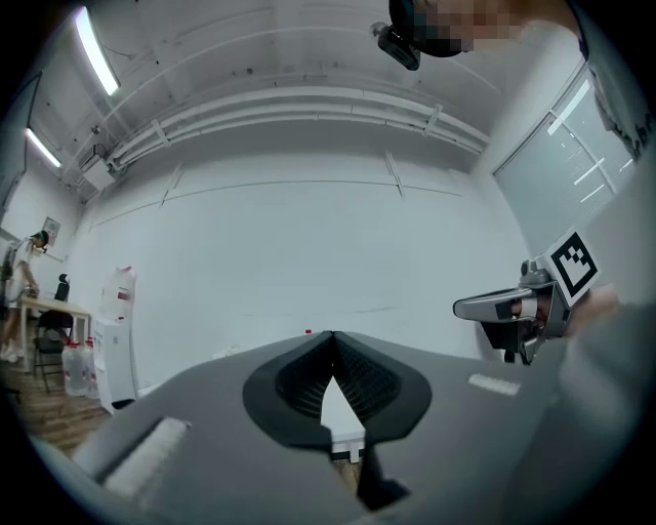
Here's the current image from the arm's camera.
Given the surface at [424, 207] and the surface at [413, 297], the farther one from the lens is the surface at [424, 207].
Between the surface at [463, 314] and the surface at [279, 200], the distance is 1.26 m.
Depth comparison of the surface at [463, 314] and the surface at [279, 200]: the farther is the surface at [279, 200].
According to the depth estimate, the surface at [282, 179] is 1.22 m from the camera.
